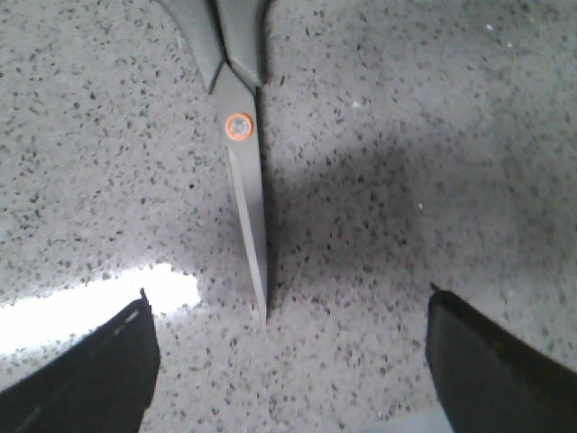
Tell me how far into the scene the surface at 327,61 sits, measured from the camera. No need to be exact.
7 inches
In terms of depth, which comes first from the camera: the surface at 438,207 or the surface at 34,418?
the surface at 34,418
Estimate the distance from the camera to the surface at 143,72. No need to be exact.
7 inches
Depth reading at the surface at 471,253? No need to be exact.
7 inches
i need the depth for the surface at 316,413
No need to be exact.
8 inches
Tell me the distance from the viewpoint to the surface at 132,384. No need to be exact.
4 inches
